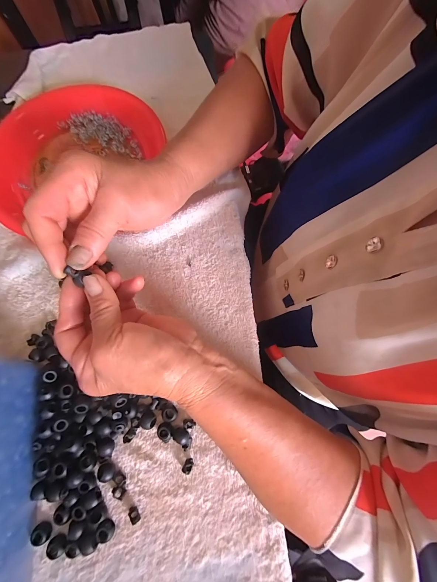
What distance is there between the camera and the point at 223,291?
28.4 cm

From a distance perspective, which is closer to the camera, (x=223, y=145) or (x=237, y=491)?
(x=237, y=491)

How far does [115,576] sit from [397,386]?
0.289 metres

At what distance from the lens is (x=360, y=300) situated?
0.200 meters

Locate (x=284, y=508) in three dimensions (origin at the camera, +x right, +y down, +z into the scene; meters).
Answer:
(0.050, 0.166, 0.191)

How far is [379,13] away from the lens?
17.6 cm

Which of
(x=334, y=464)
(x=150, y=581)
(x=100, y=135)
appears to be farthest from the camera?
(x=100, y=135)

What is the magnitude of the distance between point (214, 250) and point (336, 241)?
5.25 inches

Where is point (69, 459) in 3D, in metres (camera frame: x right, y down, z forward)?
(-0.137, 0.155, 0.229)

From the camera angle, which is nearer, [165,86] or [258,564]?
[258,564]

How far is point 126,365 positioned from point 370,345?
0.590 ft

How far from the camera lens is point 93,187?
184mm

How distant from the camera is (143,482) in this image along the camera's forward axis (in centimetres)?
23.7

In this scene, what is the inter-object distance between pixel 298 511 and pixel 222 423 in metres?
0.088

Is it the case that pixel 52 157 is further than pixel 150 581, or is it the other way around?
pixel 52 157

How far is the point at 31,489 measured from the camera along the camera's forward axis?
0.231 meters

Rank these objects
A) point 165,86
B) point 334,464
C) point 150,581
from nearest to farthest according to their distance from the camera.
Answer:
point 334,464 → point 150,581 → point 165,86

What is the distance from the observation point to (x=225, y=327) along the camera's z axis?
27.3 centimetres

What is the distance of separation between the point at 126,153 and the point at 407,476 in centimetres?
45.0

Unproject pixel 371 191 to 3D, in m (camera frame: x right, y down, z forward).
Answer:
(0.118, -0.077, 0.193)

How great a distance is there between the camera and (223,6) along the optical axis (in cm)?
73.1

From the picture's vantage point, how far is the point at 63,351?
193 mm

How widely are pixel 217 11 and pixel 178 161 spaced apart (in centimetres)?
88.6
